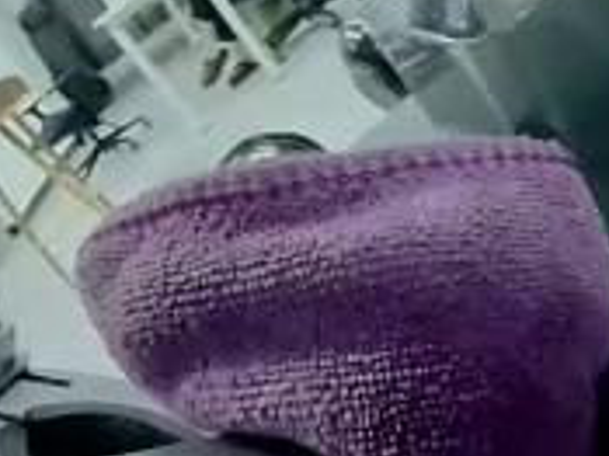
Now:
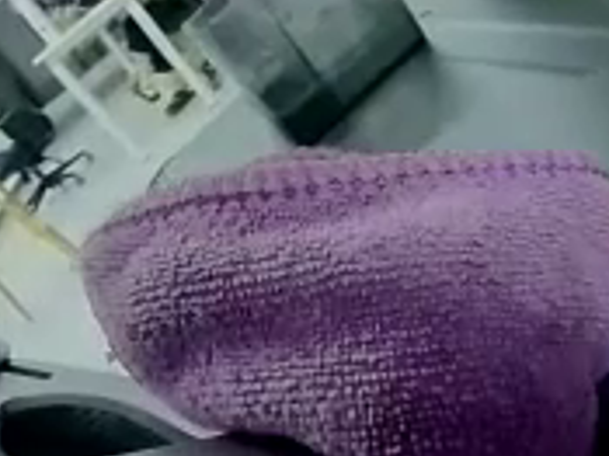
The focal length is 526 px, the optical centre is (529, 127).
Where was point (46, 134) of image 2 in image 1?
[104, 97]
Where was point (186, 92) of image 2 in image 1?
[249, 62]
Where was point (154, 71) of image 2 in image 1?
[218, 39]
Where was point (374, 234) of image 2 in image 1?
moved
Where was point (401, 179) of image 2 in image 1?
moved
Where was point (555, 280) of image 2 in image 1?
moved
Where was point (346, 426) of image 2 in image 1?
on the gripper
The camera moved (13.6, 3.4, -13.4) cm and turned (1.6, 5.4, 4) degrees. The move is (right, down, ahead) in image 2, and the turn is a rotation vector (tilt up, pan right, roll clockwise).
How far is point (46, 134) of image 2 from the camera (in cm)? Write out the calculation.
Match in image 1: (104, 97)
Lens distortion: too large to triangulate
Depth by eye ≈ 267.8 cm
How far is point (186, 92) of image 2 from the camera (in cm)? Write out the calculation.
Match in image 1: (249, 62)
Lens distortion: too large to triangulate
Depth by eye ≈ 289.0 cm
